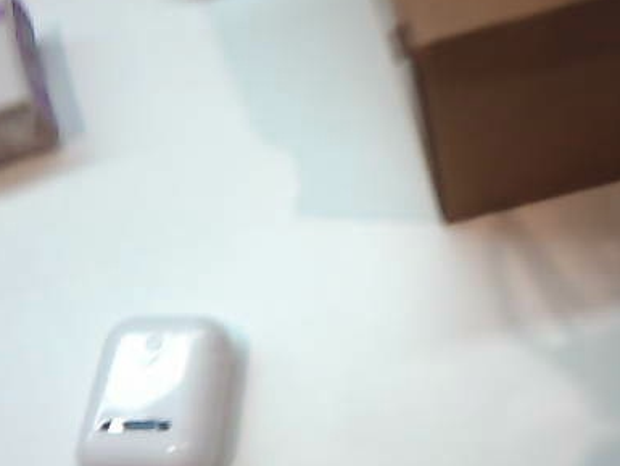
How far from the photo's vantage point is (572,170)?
24.7 centimetres

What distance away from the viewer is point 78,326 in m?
0.28

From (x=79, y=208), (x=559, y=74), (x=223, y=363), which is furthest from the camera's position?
(x=79, y=208)

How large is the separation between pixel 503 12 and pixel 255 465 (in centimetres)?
15.6

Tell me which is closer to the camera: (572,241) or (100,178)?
(572,241)

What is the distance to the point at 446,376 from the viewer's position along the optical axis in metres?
0.24

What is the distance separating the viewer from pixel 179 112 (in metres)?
0.33

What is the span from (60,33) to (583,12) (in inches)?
10.54

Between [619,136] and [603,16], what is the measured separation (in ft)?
0.18

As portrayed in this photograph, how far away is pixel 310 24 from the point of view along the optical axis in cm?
34.0

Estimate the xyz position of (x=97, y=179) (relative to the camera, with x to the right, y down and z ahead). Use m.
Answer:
(-0.088, -0.022, 0.319)

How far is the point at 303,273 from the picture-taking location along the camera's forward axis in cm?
27.1

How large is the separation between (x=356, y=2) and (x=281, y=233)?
125 mm

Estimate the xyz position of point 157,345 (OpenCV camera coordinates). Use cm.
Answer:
(-4.9, 3.7, 24.4)

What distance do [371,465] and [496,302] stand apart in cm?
7.0

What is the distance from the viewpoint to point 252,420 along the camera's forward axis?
24.5cm

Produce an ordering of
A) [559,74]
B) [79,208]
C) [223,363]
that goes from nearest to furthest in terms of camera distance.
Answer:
1. [559,74]
2. [223,363]
3. [79,208]

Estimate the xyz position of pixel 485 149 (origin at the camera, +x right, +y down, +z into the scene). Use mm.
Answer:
(56, -27, 229)

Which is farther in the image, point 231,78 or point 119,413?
point 231,78

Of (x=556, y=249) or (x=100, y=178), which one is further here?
(x=100, y=178)

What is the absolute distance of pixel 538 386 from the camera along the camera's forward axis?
22.8cm

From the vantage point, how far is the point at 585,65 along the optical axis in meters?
0.21

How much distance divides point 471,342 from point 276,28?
18.0cm
